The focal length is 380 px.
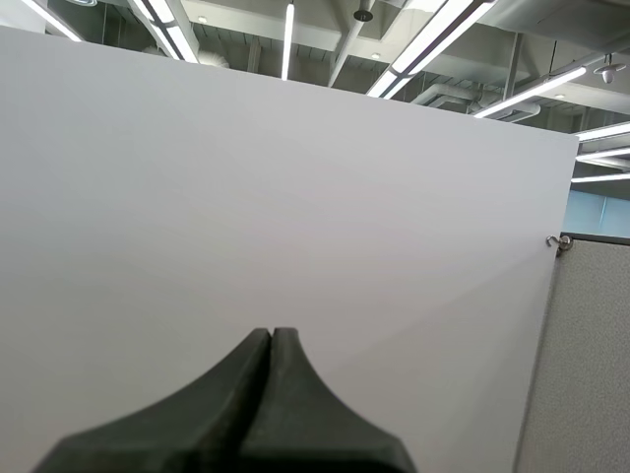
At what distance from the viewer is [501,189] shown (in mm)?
531

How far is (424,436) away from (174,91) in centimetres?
59.1

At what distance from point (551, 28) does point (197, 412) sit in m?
2.91

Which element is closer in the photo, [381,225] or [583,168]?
[381,225]

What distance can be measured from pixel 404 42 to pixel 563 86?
1562 millimetres

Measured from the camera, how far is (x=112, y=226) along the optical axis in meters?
0.49

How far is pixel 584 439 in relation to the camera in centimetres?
47.9

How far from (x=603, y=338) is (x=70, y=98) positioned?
28.61 inches

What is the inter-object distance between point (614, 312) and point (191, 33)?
390.5 centimetres

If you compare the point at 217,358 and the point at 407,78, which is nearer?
the point at 217,358

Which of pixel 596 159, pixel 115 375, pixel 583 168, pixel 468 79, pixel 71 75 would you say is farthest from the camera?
pixel 583 168

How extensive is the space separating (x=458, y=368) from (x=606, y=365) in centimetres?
17.8

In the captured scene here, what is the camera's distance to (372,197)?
514 mm

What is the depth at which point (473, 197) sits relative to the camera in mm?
528

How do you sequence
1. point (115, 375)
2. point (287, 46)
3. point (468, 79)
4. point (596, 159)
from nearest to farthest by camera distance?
point (115, 375) < point (287, 46) < point (468, 79) < point (596, 159)

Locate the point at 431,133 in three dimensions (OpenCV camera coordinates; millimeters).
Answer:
(154, -144, 512)

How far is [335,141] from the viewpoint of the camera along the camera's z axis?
50.1 cm

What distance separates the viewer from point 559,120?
15.866ft

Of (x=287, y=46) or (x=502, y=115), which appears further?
(x=502, y=115)

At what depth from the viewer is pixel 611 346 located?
1.509 feet

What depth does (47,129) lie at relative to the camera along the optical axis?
467 millimetres

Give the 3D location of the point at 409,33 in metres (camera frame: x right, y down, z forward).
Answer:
(0.808, -1.831, 3.342)

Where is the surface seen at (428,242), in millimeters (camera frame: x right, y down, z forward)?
(154, 3, 530)
